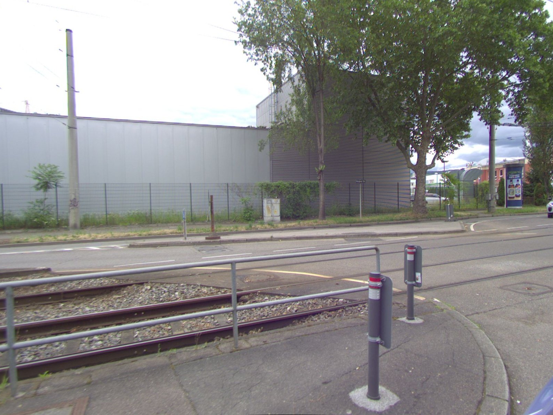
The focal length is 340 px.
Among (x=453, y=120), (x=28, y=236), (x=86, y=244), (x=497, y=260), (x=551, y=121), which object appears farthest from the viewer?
(x=551, y=121)

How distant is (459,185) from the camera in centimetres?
3188

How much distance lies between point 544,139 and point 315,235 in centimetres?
2968

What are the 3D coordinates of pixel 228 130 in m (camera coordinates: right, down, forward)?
(-3.79, -5.84, 27.13)

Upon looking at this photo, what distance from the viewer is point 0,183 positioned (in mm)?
22075

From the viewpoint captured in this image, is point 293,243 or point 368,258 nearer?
point 368,258

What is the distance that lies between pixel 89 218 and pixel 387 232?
57.3 feet

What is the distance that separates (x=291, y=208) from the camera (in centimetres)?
2494

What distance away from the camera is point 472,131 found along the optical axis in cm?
2772

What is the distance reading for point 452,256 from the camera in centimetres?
850

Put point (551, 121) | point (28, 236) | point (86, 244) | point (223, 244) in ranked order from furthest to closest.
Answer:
point (551, 121)
point (28, 236)
point (86, 244)
point (223, 244)

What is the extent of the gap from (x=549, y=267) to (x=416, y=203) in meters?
19.4

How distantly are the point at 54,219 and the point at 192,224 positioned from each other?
7650 mm

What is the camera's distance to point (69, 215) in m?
19.9

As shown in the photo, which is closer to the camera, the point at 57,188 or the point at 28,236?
the point at 28,236

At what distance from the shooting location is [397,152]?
32678 millimetres

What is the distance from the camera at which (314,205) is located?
29355 millimetres

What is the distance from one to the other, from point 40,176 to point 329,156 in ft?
68.0

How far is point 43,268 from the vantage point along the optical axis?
333 inches

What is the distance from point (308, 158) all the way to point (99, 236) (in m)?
17.4

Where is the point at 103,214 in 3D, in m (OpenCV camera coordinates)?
(-11.85, 0.46, 24.14)

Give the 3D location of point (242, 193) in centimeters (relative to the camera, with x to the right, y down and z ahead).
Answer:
(-272, -112, 2765)

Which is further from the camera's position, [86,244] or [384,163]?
[384,163]
